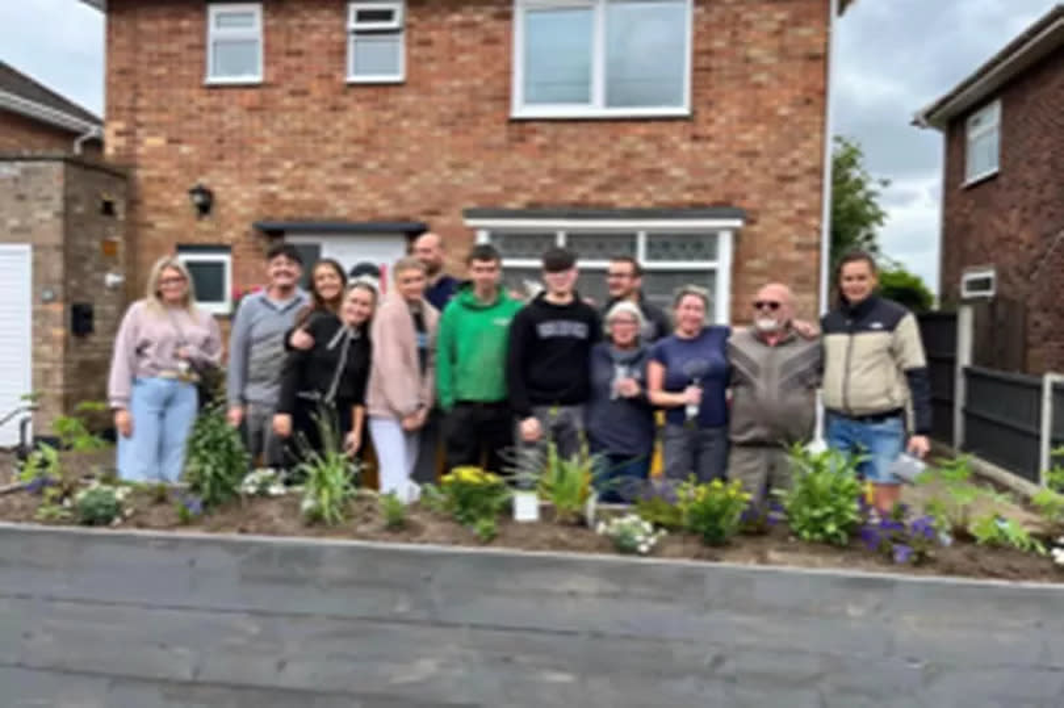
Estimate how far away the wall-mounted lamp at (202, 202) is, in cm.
961.7
